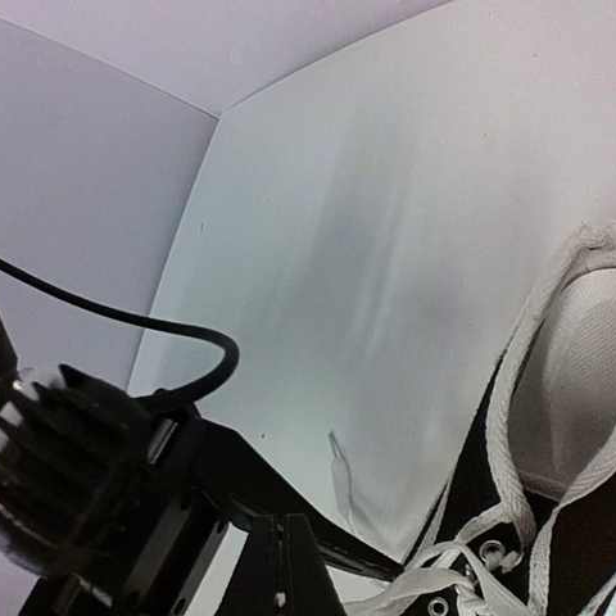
How much space is there between your fingertips and the shoe at column 585, row 420 (centimeters)? Tell me briefly.
=> Around 11.2 cm to the shoe at column 585, row 420.
